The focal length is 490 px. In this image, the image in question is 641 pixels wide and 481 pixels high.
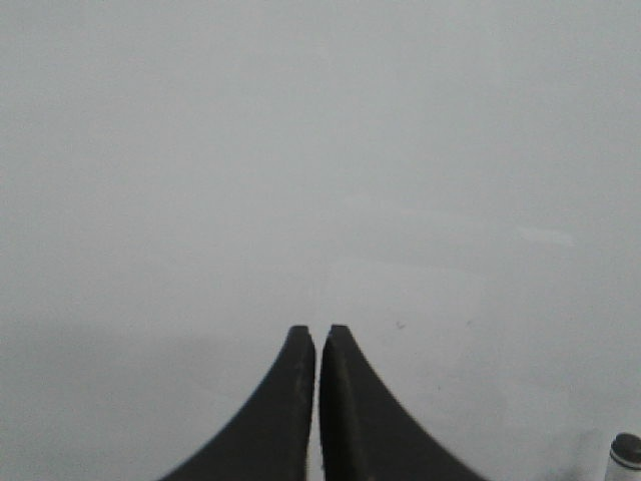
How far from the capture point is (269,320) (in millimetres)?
222

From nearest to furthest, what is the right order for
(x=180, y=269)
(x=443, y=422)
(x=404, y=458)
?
1. (x=404, y=458)
2. (x=180, y=269)
3. (x=443, y=422)

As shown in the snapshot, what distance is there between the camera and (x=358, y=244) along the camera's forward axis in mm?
221

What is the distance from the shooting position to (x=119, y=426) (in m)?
0.232

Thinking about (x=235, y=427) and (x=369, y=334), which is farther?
(x=369, y=334)

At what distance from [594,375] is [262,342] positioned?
155mm

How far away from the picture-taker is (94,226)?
8.53 inches

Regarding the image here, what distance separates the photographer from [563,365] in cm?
23.1

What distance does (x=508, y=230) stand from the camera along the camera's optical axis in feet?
0.730

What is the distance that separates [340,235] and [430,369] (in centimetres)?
7.6

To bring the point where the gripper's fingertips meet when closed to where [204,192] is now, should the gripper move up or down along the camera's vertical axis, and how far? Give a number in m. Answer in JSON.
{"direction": "up", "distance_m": 0.045}

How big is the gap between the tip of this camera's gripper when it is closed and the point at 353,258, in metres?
0.105

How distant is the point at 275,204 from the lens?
0.718ft

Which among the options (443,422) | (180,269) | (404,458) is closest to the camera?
(404,458)

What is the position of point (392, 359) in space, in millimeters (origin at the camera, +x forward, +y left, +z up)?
(229, -33, -64)

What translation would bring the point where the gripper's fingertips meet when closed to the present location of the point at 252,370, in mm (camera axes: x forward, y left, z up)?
(112, 31, -36)

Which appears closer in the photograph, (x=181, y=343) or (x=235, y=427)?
(x=235, y=427)

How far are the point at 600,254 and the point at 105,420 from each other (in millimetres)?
237

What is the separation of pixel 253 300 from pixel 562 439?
0.165 m

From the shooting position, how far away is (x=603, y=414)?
23.9 cm

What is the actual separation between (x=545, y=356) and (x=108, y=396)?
7.91 inches

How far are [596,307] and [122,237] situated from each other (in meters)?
0.212

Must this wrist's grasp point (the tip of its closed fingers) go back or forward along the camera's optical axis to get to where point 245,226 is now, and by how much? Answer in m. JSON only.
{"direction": "forward", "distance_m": 0.102}

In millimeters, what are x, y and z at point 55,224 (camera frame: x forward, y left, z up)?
(216, 115, -2)

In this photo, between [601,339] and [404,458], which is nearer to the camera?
[404,458]

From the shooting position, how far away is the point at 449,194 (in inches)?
8.72

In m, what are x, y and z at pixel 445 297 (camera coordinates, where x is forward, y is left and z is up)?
(0.222, -0.056, -0.034)
